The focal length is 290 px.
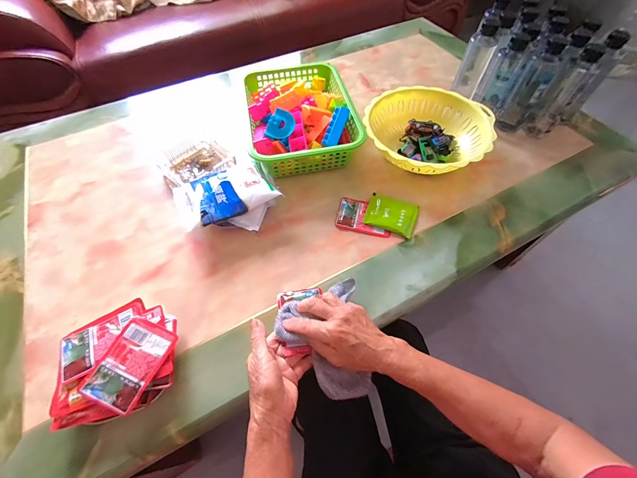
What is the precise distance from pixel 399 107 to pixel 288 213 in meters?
0.359

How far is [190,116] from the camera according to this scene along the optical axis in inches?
27.80

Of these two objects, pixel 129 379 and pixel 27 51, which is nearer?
pixel 129 379

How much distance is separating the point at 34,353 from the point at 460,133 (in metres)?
0.828

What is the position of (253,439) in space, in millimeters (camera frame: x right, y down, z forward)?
(-67, 206, 298)

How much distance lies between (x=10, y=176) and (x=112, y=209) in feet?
0.876

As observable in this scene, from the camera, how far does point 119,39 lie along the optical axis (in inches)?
42.48

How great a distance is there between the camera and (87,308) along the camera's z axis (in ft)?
1.466

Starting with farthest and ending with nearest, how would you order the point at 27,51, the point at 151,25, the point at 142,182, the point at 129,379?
the point at 151,25, the point at 27,51, the point at 142,182, the point at 129,379

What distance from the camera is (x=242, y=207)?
48.4 cm

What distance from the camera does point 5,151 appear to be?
2.125 feet

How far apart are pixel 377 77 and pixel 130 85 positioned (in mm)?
986

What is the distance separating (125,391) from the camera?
13.76 inches

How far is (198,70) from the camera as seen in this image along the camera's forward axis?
4.056 feet

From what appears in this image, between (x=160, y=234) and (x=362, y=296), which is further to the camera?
(x=160, y=234)

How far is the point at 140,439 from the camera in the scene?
35.8cm

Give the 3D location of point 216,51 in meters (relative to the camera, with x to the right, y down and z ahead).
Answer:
(-0.432, -0.794, 1.234)

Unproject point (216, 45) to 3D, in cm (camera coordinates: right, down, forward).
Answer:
(-42.4, -80.9, 121.6)

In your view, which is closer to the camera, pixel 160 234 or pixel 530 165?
pixel 160 234

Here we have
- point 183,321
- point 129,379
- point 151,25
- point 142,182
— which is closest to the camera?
point 129,379

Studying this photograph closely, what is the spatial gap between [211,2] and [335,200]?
4.034 ft

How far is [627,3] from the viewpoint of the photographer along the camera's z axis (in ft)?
4.509

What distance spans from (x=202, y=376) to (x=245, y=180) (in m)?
0.308
